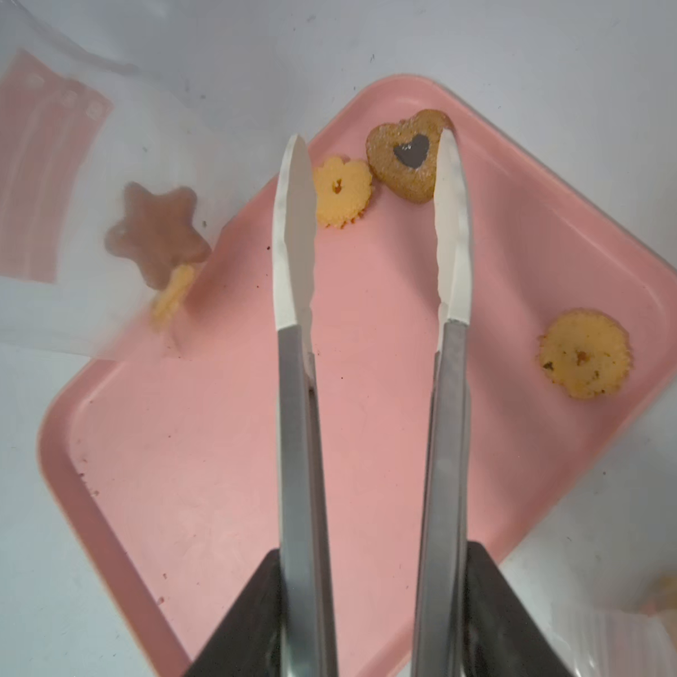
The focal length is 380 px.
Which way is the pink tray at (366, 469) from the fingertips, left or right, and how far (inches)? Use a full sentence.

Lining my fingers up with the pink tray takes a sideways move of 0.2 inches to the right.

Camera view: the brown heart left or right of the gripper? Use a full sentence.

To grasp the brown heart, the jaws have to slide right.

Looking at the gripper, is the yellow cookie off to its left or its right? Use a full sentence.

To line up with the yellow cookie, the gripper must shift left.

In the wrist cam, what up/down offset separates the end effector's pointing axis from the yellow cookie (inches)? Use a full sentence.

Measured in the wrist cam image, the yellow cookie's vertical distance from the end effector's aim line is 0.6 inches up.

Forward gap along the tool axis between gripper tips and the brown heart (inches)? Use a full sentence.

Ignoring sideways offset, the brown heart is ahead of the fingertips along the approach axis by 7.4 inches.

